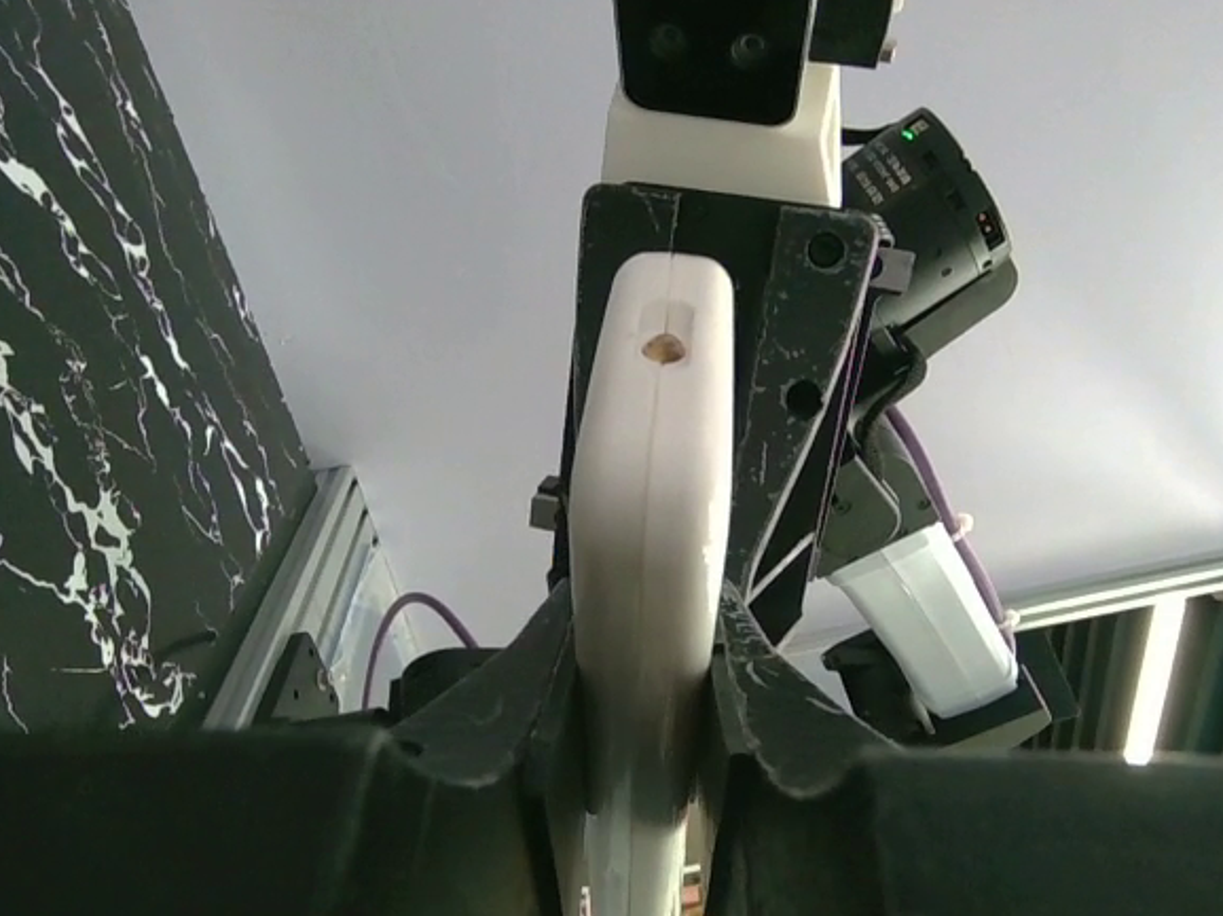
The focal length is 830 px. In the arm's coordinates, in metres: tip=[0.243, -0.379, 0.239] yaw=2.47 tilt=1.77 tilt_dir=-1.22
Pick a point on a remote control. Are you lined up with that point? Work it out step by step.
Remote control: pixel (652, 462)
Spot straight below the gripper: left of the picture
Offset right in the picture ≈ -0.010 m (measured in the arm's xy plane; from this camera angle, the point appears right of the landing spot)
Offset up in the picture ≈ -0.066 m
Picture right, in the arm's axes = (cos(yaw), sin(yaw)) = (cos(2.47), sin(2.47)) = (-0.783, 0.622)
Picture up, in the arm's axes = (-sin(yaw), cos(yaw)) = (-0.622, -0.783)
Move = offset right × picture right + offset up × picture up = -0.010 × (-0.783, 0.622) + (-0.066) × (-0.622, -0.783) = (0.049, 0.045) m
Goal = tip + move = (0.243, -0.379) + (0.049, 0.045) = (0.292, -0.334) m
Length of the move = √(0.049² + 0.045²) = 0.067 m
Lined up (within 0.02 m)? 0.067 ≥ 0.02, so no
